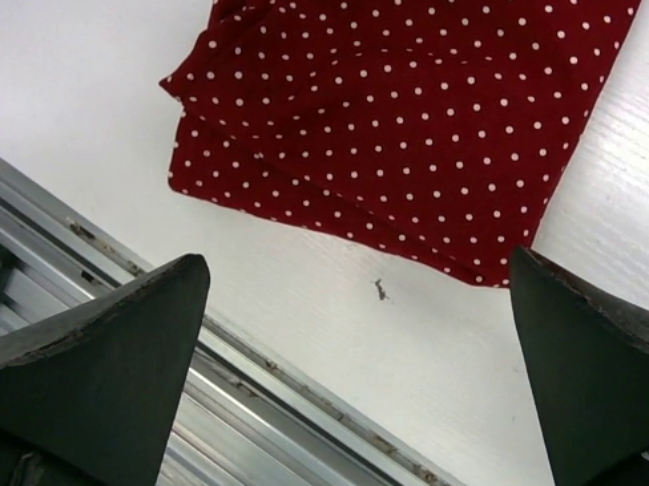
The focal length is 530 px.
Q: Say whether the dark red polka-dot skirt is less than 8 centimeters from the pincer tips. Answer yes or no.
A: No.
